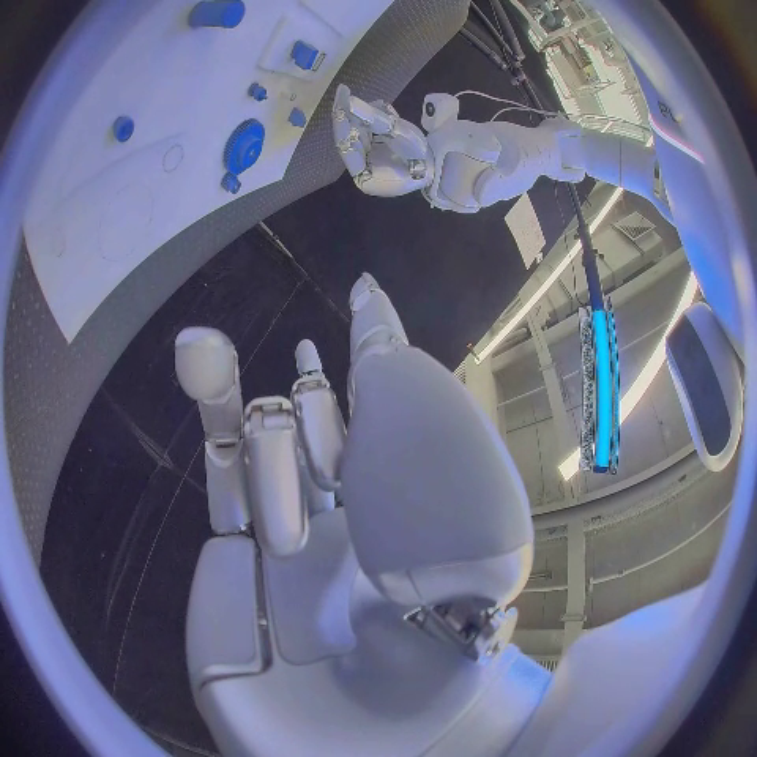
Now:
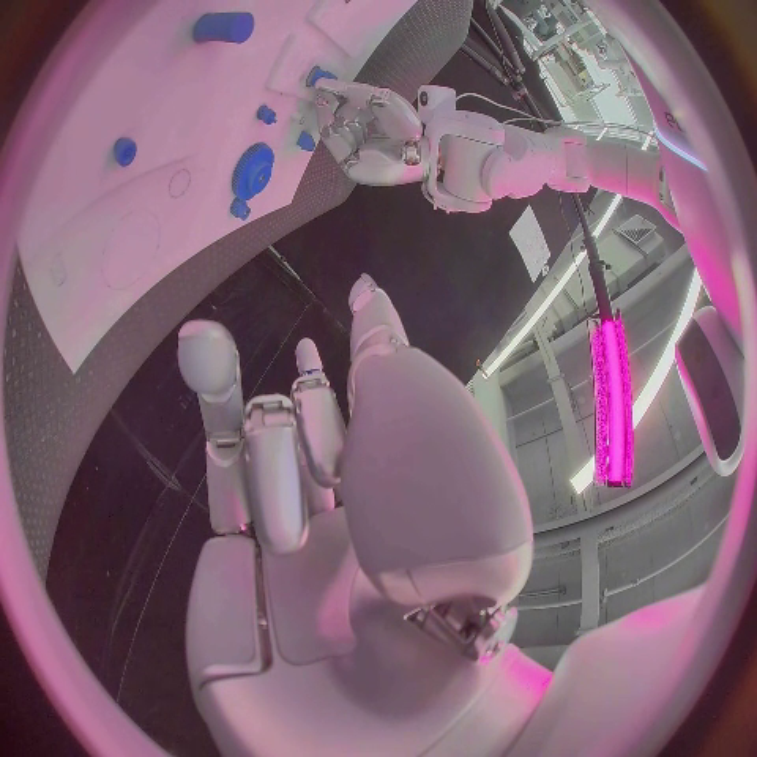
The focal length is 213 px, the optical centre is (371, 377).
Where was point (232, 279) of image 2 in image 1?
[224, 257]
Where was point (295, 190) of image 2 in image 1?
[286, 165]
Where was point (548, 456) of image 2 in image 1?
[537, 443]
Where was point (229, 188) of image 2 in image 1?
[220, 163]
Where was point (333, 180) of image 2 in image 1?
[325, 158]
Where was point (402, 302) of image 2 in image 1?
[395, 281]
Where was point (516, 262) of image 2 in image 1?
[510, 248]
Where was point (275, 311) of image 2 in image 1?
[266, 288]
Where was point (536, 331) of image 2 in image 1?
[530, 319]
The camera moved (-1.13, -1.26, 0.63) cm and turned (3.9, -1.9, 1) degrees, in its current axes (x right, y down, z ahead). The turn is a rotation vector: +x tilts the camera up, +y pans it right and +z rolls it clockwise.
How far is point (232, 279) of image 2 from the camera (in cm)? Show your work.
In image 1: (224, 257)
Lens distortion: too large to triangulate
Depth by eye ≈ 67.5 cm
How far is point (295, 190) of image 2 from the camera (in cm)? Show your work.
In image 1: (286, 165)
Lens distortion: too large to triangulate
Depth by eye ≈ 32.6 cm
